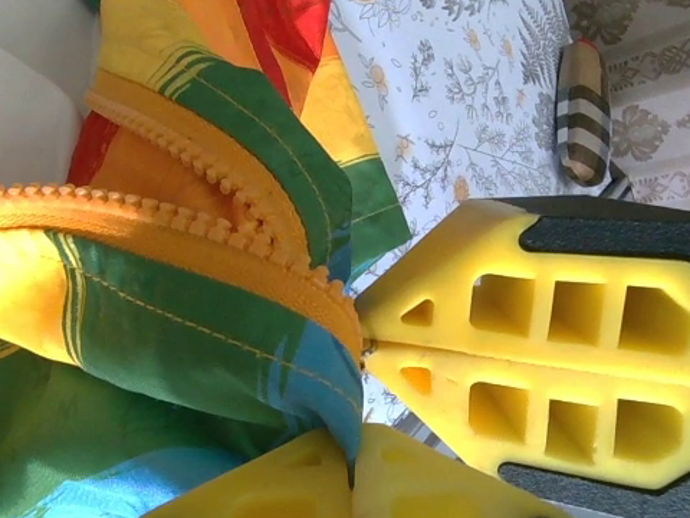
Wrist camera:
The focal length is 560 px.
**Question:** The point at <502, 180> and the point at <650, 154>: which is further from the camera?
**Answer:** The point at <650, 154>.

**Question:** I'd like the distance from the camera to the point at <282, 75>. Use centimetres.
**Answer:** 26.0 cm.

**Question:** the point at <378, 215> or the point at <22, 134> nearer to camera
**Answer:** The point at <22, 134>.

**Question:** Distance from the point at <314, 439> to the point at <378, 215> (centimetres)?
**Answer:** 22.3 cm.

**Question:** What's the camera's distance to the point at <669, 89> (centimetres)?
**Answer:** 60.9 cm.

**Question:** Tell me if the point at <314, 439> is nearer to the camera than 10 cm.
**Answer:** Yes.

